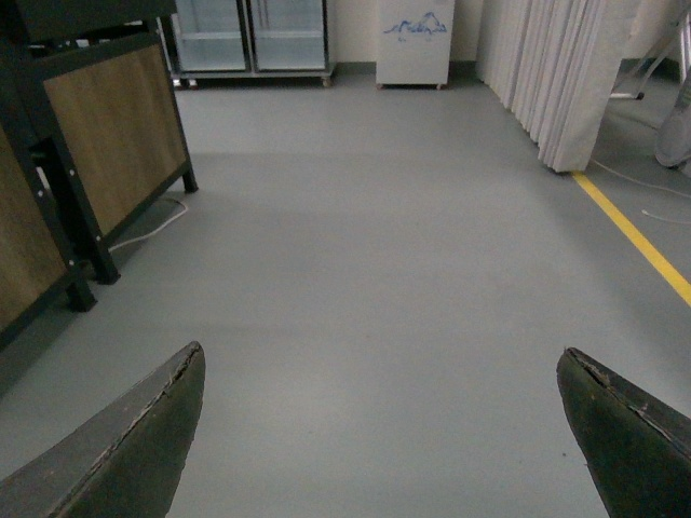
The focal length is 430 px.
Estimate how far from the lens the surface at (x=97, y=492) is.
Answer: Maybe 6.3 centimetres.
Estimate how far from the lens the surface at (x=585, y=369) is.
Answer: Maybe 8.9 centimetres.
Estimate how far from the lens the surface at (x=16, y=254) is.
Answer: Maybe 94.2 centimetres.
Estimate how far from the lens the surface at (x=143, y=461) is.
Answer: Maybe 7.4 centimetres.
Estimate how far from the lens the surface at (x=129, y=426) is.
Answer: Maybe 7.1 centimetres.
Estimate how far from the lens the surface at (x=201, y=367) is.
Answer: Maybe 9.7 centimetres.
